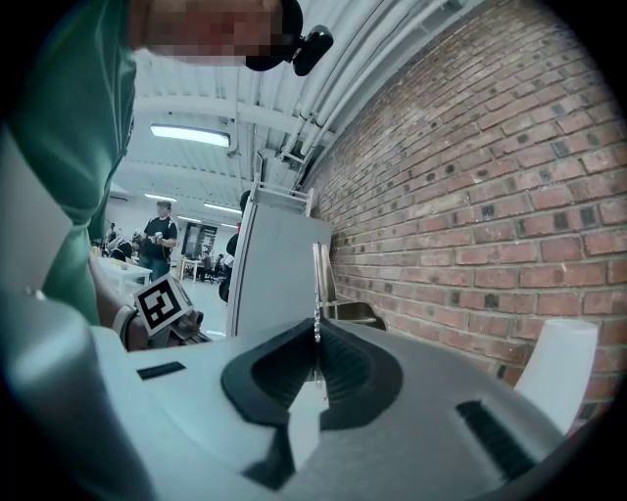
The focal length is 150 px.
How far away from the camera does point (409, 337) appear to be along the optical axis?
0.418 meters

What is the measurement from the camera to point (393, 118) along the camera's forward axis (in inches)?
24.23

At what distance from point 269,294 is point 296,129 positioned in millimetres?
1518

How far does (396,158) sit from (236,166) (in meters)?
3.058

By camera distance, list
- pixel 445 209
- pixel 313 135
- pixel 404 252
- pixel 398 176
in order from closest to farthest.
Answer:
pixel 445 209, pixel 404 252, pixel 398 176, pixel 313 135

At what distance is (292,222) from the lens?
854mm

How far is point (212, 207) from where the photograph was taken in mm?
3627

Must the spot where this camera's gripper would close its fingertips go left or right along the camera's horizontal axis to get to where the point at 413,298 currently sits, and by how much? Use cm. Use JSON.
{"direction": "right", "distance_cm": 34.8}

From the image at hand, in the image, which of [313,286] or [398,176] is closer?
[398,176]

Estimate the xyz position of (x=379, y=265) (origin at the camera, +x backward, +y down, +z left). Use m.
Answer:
(-0.624, 0.077, -0.285)

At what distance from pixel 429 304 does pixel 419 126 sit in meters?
0.733

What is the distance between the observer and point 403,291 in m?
0.490

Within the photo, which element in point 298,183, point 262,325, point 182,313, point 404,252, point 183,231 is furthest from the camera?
point 183,231

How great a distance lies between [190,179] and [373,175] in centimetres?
428.6

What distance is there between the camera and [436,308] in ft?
1.185

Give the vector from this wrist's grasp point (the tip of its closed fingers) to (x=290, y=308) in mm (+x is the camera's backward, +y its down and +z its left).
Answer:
(-703, 295, 136)

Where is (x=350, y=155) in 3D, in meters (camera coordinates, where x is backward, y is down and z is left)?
(-1.026, -0.728, -0.271)

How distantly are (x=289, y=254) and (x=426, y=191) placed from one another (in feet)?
2.358

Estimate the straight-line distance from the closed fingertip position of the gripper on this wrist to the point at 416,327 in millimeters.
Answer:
502

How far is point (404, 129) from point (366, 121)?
46.7 centimetres

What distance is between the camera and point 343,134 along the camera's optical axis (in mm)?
1209

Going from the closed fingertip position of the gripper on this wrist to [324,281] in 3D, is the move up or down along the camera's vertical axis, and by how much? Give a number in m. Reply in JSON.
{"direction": "up", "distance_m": 0.022}

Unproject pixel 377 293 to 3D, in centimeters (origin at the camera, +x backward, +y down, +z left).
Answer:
(-60.4, 19.5, -27.1)

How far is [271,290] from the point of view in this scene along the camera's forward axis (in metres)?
0.775

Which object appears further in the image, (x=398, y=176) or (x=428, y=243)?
(x=398, y=176)

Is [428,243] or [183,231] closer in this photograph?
[428,243]

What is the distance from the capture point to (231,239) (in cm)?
126.1
